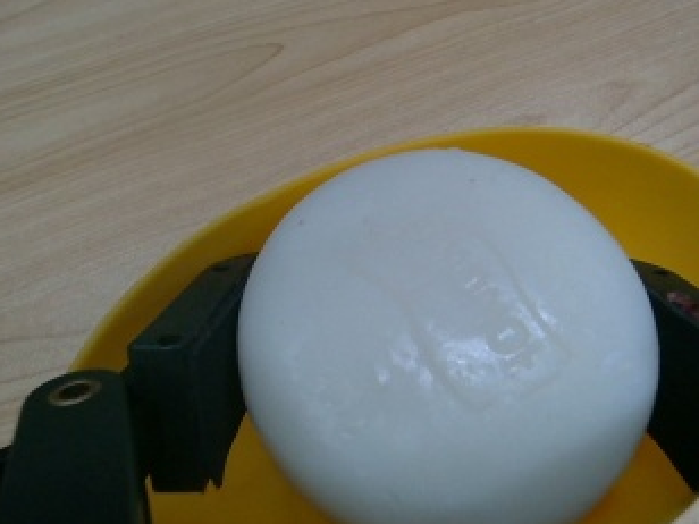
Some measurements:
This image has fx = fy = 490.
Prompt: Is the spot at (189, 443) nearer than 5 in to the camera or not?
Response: yes

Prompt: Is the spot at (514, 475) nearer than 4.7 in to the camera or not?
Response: yes

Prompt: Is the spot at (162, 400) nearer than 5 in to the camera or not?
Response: yes

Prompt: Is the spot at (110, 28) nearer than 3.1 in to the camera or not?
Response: no

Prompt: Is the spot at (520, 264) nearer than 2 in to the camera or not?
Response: no

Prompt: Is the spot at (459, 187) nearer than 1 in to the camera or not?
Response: no

